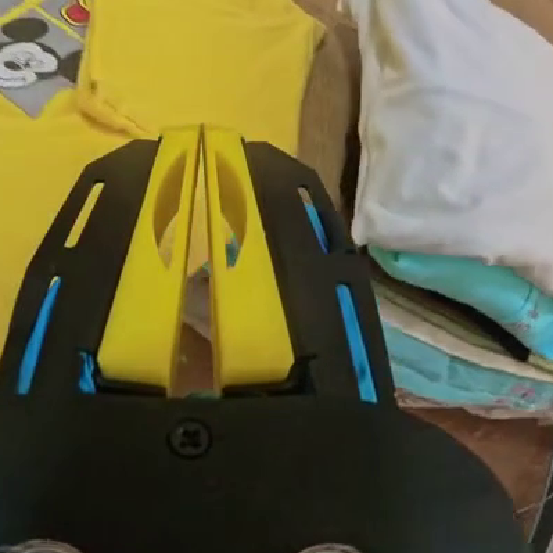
Prompt: is the surface at (x=420, y=60) behind the surface at (x=269, y=327) depth-wise
Response: Yes.

Prompt: Next, the distance between the surface at (x=269, y=327) and the surface at (x=420, y=60).
Response: ~240 millimeters

Prompt: Let me know the depth of the surface at (x=456, y=81).
Response: 229 millimeters.

Prompt: how far is it the surface at (x=399, y=40) to the surface at (x=499, y=183)
Response: Just about 124 millimeters.

Prompt: Can you tell how far the surface at (x=295, y=117) is from the camera?
Response: It's 312 millimeters away.

Prompt: What's the camera's distance to the surface at (x=126, y=233)?
Response: Roughly 79 millimeters.

